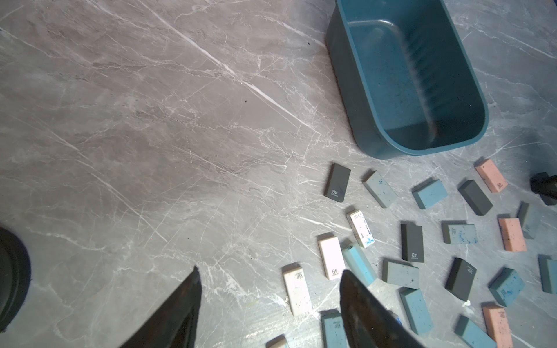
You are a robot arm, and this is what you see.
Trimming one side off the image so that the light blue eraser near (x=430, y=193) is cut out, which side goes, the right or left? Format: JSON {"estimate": "right"}
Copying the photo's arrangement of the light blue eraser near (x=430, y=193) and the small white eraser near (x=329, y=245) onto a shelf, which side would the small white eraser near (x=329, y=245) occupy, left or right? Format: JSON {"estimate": "left"}
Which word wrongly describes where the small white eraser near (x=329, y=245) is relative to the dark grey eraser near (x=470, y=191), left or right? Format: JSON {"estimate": "right"}
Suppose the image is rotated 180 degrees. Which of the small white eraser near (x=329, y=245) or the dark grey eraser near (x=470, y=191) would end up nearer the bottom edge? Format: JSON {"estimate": "the dark grey eraser"}
